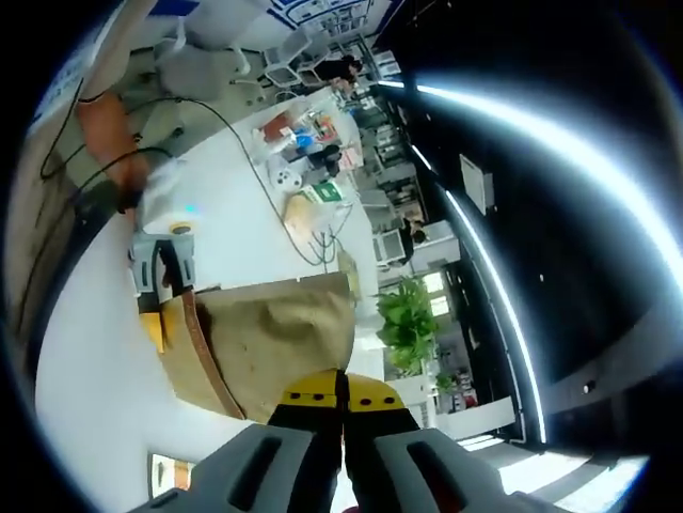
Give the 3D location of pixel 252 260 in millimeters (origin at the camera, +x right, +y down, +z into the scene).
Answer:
(-210, -6, 451)

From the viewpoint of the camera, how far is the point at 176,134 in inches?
38.02

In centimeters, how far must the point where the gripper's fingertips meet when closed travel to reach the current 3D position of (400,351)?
71.4

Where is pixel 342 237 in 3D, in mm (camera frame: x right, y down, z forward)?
(-44, -119, 1064)

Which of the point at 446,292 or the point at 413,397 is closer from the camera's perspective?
the point at 413,397

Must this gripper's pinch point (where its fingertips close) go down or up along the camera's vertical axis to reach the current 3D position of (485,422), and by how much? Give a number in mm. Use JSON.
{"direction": "down", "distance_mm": 3558}

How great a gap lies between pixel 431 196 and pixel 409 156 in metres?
1.297

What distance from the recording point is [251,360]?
13.1cm

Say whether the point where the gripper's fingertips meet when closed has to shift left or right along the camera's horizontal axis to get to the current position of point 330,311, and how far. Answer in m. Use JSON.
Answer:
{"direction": "left", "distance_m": 0.022}

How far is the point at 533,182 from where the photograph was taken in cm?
206.5

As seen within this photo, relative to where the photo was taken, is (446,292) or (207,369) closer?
(207,369)

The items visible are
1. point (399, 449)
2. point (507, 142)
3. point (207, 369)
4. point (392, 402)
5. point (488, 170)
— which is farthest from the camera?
point (488, 170)

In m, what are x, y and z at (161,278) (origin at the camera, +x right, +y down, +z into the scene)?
(-0.259, 0.021, 0.229)

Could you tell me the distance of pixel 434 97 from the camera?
370.0 centimetres

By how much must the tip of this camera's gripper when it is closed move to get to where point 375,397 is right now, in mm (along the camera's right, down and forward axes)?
(-2, 0, -46)

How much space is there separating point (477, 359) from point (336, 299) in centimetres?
664.0

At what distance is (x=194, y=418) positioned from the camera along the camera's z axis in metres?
0.205

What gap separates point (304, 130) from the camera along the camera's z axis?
2.362 ft

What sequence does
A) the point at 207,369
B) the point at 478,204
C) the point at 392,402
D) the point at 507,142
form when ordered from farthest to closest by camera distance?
the point at 478,204
the point at 507,142
the point at 207,369
the point at 392,402

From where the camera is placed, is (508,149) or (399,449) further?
(508,149)

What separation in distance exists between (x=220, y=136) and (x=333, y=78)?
11.634ft

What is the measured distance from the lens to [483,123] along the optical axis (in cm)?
259.3

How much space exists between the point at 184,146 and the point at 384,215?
4060mm

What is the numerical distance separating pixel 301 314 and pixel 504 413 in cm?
600.9

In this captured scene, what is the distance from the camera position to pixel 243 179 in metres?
0.479

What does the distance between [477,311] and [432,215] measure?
9.420ft

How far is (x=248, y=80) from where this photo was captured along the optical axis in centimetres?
169.3
